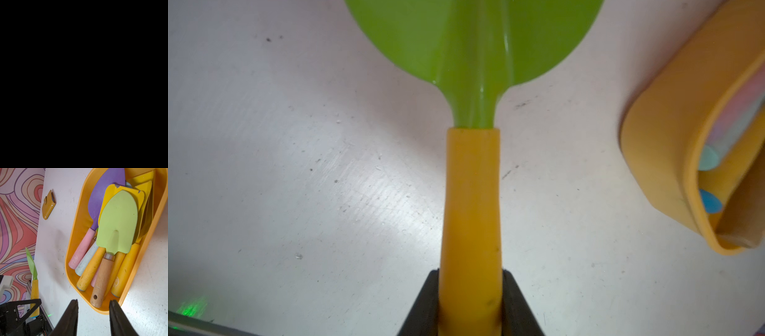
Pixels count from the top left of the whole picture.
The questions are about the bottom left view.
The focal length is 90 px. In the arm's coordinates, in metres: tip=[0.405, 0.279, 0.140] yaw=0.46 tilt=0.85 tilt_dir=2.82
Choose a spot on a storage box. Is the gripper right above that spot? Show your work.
Storage box: pixel (70, 249)
Going straight down, the gripper lands at: (125, 288)
Gap right in the picture ~ -0.142 m
Gap up in the picture ~ 0.069 m
Picture right, in the arm's axes = (cos(yaw), sin(yaw)) = (cos(0.46), sin(0.46)) = (0.896, 0.444)
Picture up, in the arm's axes = (-sin(yaw), cos(yaw)) = (-0.444, 0.896)
Move = gap right * picture right + gap up * picture up = -0.142 * (0.896, 0.444) + 0.069 * (-0.444, 0.896) = (-0.158, -0.001) m
Target = tip + move = (0.405, 0.279) + (-0.158, -0.001) = (0.247, 0.278) m
Distance to move = sqrt((-0.158)**2 + (-0.001)**2) = 0.158 m
Lined up (within 0.02 m)? 0.158 >= 0.02, so no
